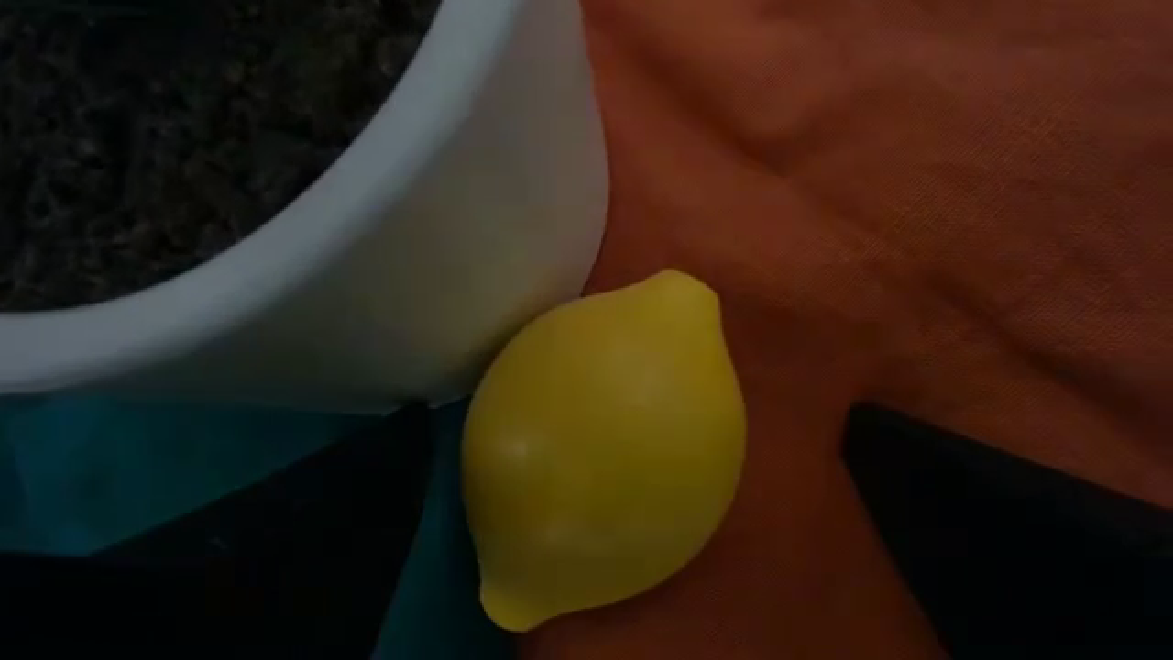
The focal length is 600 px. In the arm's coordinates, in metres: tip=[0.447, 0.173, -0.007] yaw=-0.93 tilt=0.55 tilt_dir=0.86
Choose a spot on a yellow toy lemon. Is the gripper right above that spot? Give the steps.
Yellow toy lemon: at (605, 448)
Where the gripper would land: (645, 439)
Gap right in the picture: about -0.003 m
Gap up in the picture: about -0.001 m
Picture right, in the arm's axes = (cos(yaw), sin(yaw)) = (cos(-0.93), sin(-0.93)) = (0.598, -0.802)
Picture up, in the arm's axes = (-sin(yaw), cos(yaw)) = (0.802, 0.598)
Move = gap right * picture right + gap up * picture up = -0.003 * (0.598, -0.802) + (-0.001) * (0.802, 0.598) = (-0.003, 0.002) m
New position = tip + move = (0.447, 0.173) + (-0.003, 0.002) = (0.444, 0.175) m
Distance to move = sqrt((-0.003)^2 + 0.002^2) = 0.004 m
Lined up (within 0.02 m)? 0.004 < 0.02, so yes
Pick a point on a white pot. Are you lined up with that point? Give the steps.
White pot: at (352, 312)
Where the gripper would land: (645, 439)
Gap right in the picture: about -0.026 m
Gap up in the picture: about 0.012 m
Picture right, in the arm's axes = (cos(yaw), sin(yaw)) = (cos(-0.93), sin(-0.93)) = (0.598, -0.802)
Picture up, in the arm's axes = (-sin(yaw), cos(yaw)) = (0.802, 0.598)
Move = gap right * picture right + gap up * picture up = -0.026 * (0.598, -0.802) + 0.012 * (0.802, 0.598) = (-0.006, 0.028) m
New position = tip + move = (0.447, 0.173) + (-0.006, 0.028) = (0.441, 0.201) m
Distance to move = sqrt((-0.006)^2 + 0.028^2) = 0.029 m
Lined up (within 0.02 m)? 0.029 >= 0.02, so no
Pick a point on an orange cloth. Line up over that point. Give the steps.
Orange cloth: at (893, 158)
Where the gripper would land: (645, 439)
Gap right in the picture: about 0.042 m
Gap up in the picture: about 0.045 m
Picture right, in the arm's axes = (cos(yaw), sin(yaw)) = (cos(-0.93), sin(-0.93)) = (0.598, -0.802)
Picture up, in the arm's axes = (-sin(yaw), cos(yaw)) = (0.802, 0.598)
Move = gap right * picture right + gap up * picture up = 0.042 * (0.598, -0.802) + 0.045 * (0.802, 0.598) = (0.061, -0.007) m
New position = tip + move = (0.447, 0.173) + (0.061, -0.007) = (0.508, 0.166) m
Distance to move = sqrt(0.061^2 + (-0.007)^2) = 0.061 m
Already lined up (within 0.02 m)? 0.061 >= 0.02, so no
